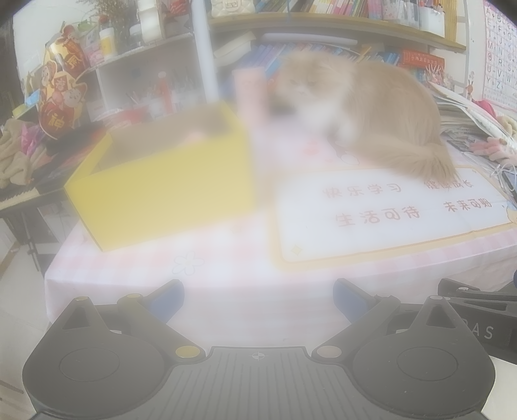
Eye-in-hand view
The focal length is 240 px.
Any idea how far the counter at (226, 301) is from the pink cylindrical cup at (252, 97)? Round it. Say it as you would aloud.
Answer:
forty-nine centimetres
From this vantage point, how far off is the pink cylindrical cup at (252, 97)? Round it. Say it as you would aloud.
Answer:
fifty-four centimetres
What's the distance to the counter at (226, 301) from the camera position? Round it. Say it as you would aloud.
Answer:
twenty-five centimetres
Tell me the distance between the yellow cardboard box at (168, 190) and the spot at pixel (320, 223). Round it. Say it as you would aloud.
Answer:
nineteen centimetres
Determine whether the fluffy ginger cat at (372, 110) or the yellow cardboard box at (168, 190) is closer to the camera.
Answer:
the yellow cardboard box
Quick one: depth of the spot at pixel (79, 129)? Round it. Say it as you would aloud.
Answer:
fifty-eight centimetres
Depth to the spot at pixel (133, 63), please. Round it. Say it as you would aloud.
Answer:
seventy-six centimetres
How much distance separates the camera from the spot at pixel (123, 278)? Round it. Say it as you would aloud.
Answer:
twenty-six centimetres
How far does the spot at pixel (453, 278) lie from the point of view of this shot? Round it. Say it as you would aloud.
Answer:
twenty-four centimetres
